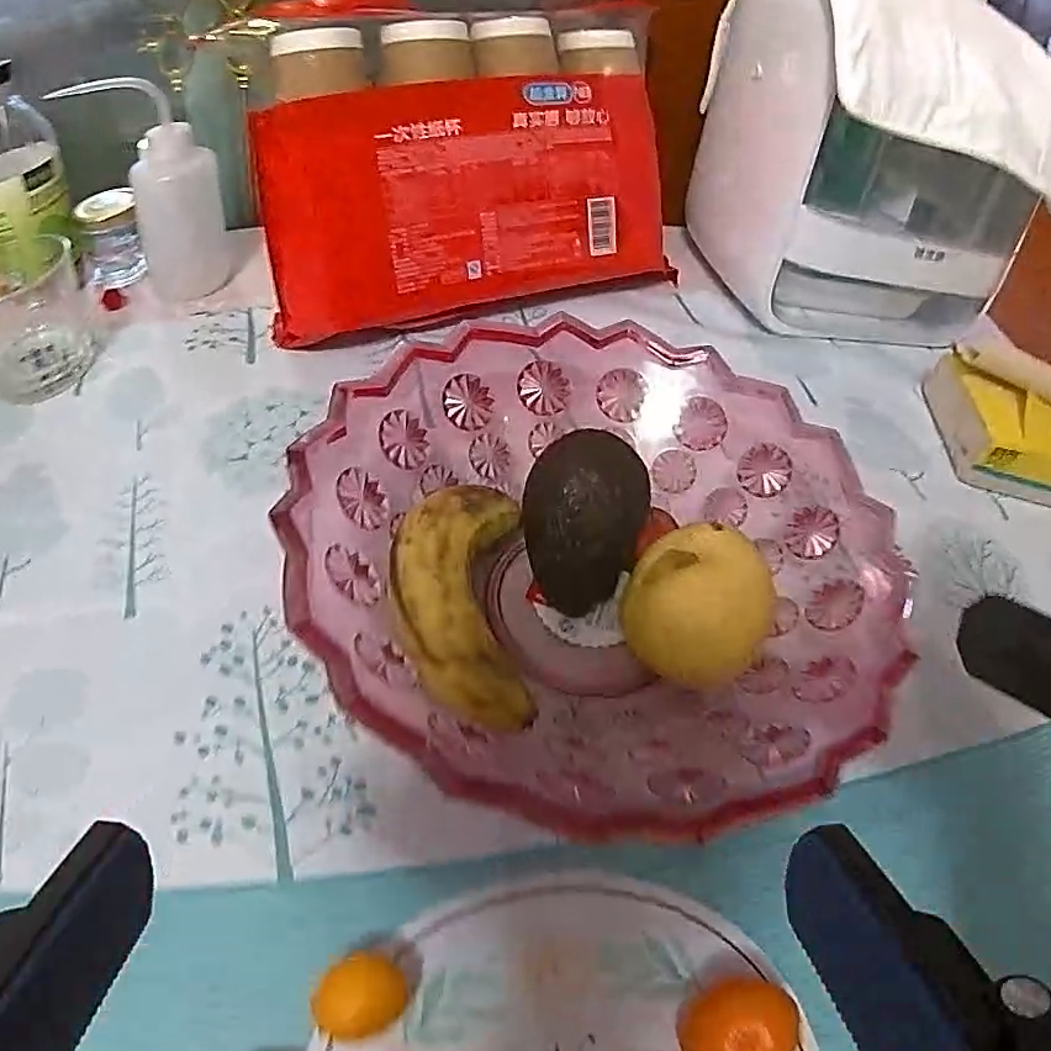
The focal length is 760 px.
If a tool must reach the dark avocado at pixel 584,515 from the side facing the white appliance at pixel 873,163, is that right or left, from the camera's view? right
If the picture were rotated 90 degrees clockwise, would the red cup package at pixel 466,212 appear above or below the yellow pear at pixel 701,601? above
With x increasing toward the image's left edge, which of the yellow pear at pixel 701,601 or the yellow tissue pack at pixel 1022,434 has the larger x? the yellow pear
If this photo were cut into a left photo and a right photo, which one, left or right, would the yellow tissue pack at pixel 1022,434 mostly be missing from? left
